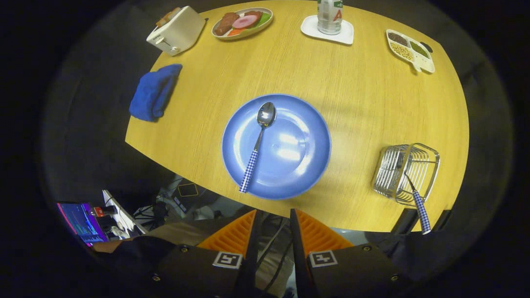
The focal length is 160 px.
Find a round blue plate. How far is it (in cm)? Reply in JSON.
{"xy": [293, 163], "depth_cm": 29.5}
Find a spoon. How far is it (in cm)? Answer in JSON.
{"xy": [256, 146], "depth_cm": 30.2}
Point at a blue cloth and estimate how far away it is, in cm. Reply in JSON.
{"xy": [152, 93], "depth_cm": 32.6}
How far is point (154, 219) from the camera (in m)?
1.178
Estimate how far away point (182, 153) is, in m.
0.360
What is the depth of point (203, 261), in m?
0.057
